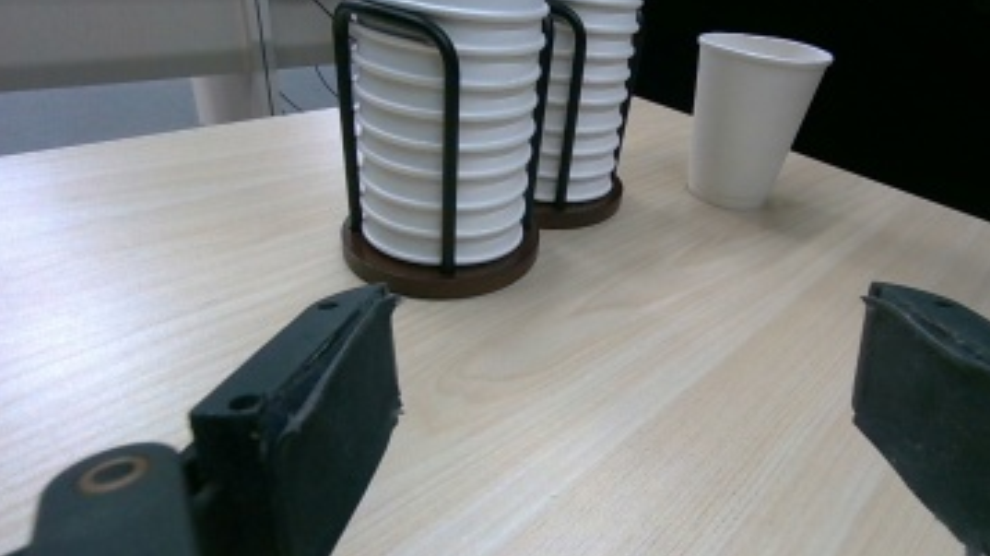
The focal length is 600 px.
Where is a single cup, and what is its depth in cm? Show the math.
Location: (753, 117)
Edges: (752, 208), (765, 37)
Span in pixels = sqrt((765 - 752)^2 + (208 - 37)^2) = 171 px
Actual span ≈ 12.1 cm
Distance = focal length * actual span / span in pixels = 600 * 12.1 / 171 = 42.5 cm
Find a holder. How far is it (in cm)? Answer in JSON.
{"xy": [441, 283], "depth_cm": 29.0}
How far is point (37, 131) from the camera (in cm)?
147.9
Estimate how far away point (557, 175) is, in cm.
35.8
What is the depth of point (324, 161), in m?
0.41
